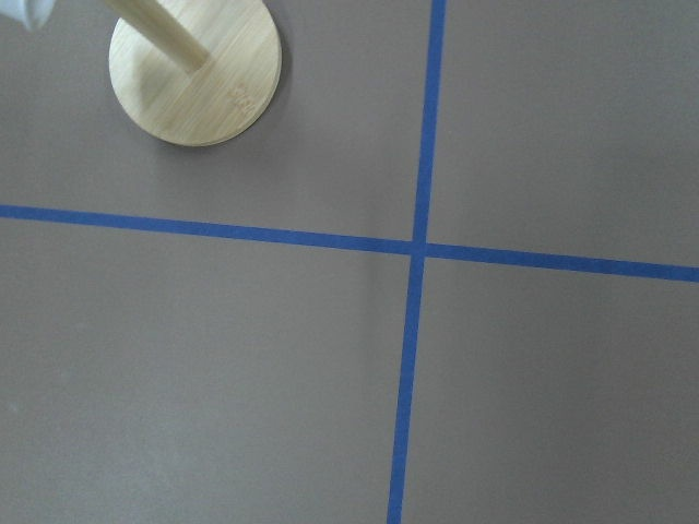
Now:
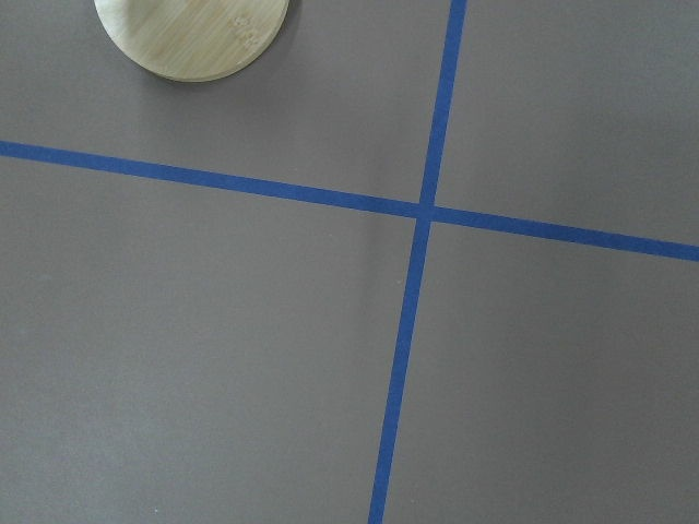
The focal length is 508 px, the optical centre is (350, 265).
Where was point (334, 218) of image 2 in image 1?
[334, 260]
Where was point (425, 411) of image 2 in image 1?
[430, 436]
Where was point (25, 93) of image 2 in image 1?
[58, 165]
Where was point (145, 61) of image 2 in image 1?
[158, 131]
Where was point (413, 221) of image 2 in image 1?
[408, 257]
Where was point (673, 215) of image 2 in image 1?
[658, 238]
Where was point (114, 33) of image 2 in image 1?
[129, 109]
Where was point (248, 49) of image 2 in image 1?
[247, 114]
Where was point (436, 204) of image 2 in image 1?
[428, 241]
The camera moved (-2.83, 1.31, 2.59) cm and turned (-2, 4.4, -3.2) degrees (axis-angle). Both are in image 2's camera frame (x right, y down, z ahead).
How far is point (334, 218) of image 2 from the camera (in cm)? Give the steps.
Same point in image 1: (334, 260)
Lens distortion: small
Corrected for the turn = (334, 260) rotated by (2, -4.4, 3.2) degrees = (296, 240)
Parallax in x = 296 - 334 = -38 px
Pixels from centre = 296 - 350 = -54 px
Depth = (focal length · move right - pixels from centre · move ahead) / parallax = (508 · (-2.83) - (-54) · 2.59) / (-38) = (-1437.64 - (-139.86)) / (-38) = -1297.78 / (-38) = 34.2 cm
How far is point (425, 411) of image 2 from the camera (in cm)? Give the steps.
Same point in image 1: (430, 436)
Lens distortion: small
Corrected for the turn = (430, 436) rotated by (2, -4.4, 3.2) degrees = (381, 418)
Parallax in x = 381 - 425 = -44 px
Pixels from centre = 381 - 350 = 31 px
Depth = (focal length · move right - pixels from centre · move ahead) / parallax = (508 · (-2.83) - 31 · 2.59) / (-44) = (-1437.64 - 80.29) / (-44) = -1517.93 / (-44) = 34.5 cm
